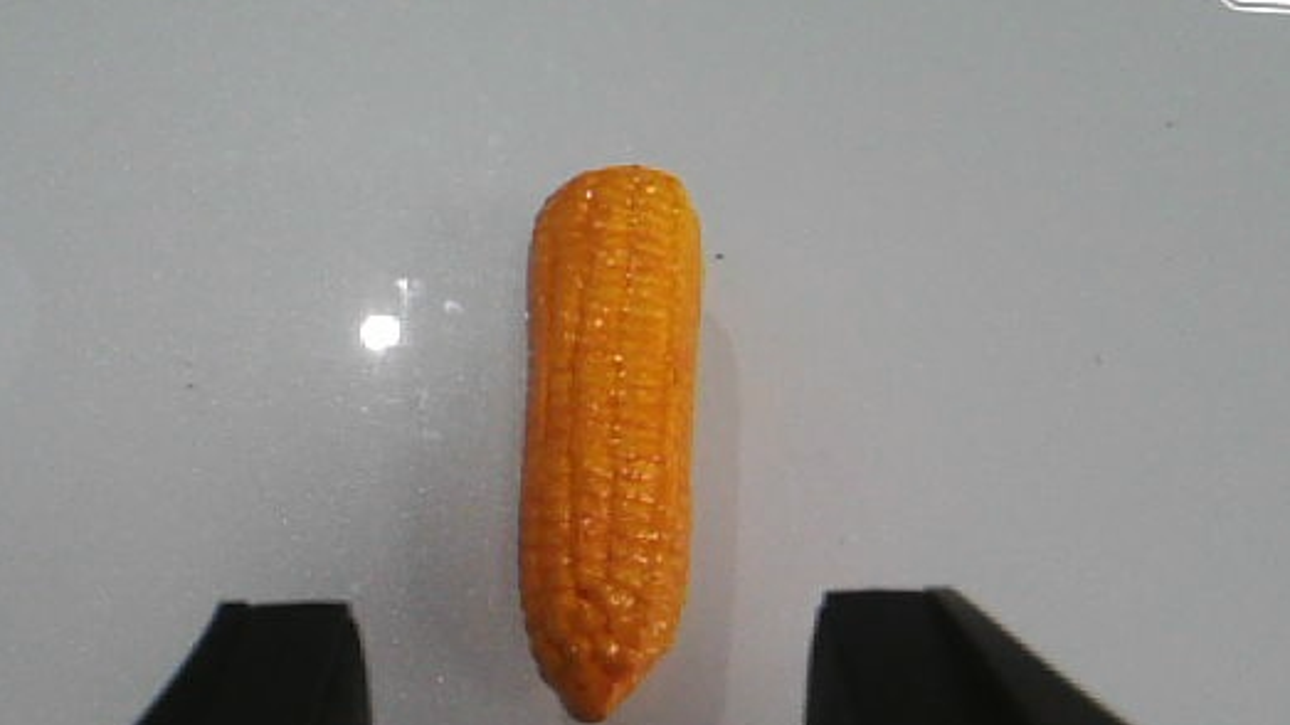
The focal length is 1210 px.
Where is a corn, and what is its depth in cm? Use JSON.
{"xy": [612, 252], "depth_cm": 28.9}
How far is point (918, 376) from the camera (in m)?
0.317
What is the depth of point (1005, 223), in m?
0.339
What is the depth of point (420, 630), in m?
0.291
